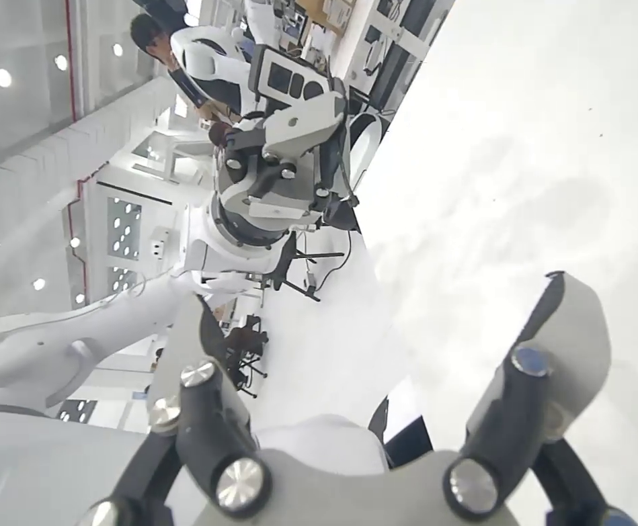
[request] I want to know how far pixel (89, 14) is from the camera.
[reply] 4.68 metres
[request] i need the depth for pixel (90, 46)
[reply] 4.84 metres
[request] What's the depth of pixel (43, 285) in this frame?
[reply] 5.19 metres
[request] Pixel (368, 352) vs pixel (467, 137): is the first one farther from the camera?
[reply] Yes
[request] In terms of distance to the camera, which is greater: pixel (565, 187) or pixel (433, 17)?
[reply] Pixel (433, 17)
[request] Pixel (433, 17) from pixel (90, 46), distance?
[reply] 4.97 metres
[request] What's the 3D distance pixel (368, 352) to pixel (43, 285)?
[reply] 5.52 metres
